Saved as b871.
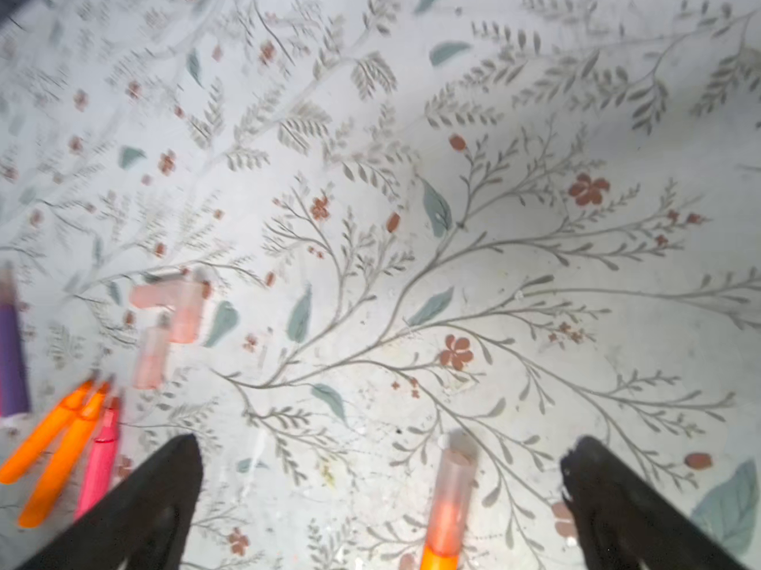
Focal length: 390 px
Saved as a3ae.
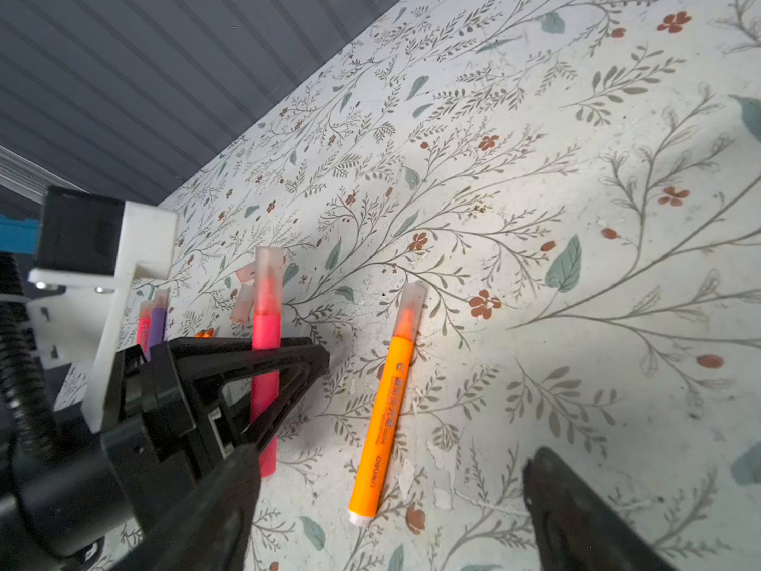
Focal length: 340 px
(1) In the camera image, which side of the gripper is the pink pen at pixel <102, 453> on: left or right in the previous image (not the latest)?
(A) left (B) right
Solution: (A) left
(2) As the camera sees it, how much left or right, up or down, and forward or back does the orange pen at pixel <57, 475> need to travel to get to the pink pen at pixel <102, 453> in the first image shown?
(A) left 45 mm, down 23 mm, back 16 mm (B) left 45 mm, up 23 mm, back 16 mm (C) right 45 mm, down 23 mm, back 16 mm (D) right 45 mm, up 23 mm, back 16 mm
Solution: (D) right 45 mm, up 23 mm, back 16 mm
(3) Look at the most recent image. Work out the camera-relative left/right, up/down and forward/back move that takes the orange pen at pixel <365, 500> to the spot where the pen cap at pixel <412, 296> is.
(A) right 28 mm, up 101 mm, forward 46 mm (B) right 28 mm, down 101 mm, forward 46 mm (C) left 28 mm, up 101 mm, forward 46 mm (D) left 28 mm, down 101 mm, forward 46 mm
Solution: (A) right 28 mm, up 101 mm, forward 46 mm
